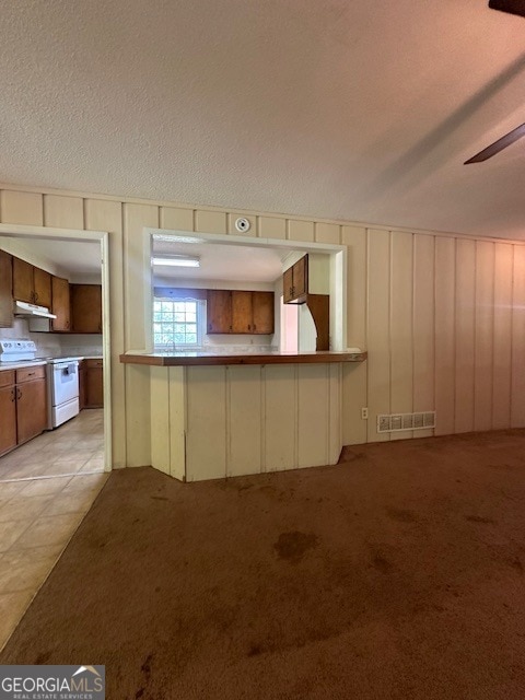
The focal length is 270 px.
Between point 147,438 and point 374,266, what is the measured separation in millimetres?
2892

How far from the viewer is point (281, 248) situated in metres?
2.84

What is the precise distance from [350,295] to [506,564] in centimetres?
229

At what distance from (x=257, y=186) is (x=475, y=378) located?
3.30 metres

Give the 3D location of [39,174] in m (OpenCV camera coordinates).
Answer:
(-1.67, -1.32, 2.06)

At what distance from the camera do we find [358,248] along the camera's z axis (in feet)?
9.64

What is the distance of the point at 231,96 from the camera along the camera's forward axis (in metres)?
1.39

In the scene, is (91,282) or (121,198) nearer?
(121,198)

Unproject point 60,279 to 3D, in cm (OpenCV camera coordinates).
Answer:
(-337, -118, 456)

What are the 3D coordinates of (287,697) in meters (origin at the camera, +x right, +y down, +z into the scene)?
(0.08, 1.07, 0.84)

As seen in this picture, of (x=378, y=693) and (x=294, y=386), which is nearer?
(x=378, y=693)

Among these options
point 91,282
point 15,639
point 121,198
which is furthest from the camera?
point 91,282

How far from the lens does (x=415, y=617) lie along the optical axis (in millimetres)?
1088

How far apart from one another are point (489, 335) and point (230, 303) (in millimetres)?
4058

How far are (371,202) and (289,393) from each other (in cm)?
189

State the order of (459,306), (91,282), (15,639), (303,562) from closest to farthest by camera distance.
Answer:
(15,639) < (303,562) < (459,306) < (91,282)

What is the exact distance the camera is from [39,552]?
147 centimetres

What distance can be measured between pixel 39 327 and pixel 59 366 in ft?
3.26

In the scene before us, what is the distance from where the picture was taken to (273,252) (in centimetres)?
370

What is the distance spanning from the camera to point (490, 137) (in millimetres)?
1656

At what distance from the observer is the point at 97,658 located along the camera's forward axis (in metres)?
0.95

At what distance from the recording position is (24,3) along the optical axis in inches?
39.5

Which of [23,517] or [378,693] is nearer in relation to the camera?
[378,693]
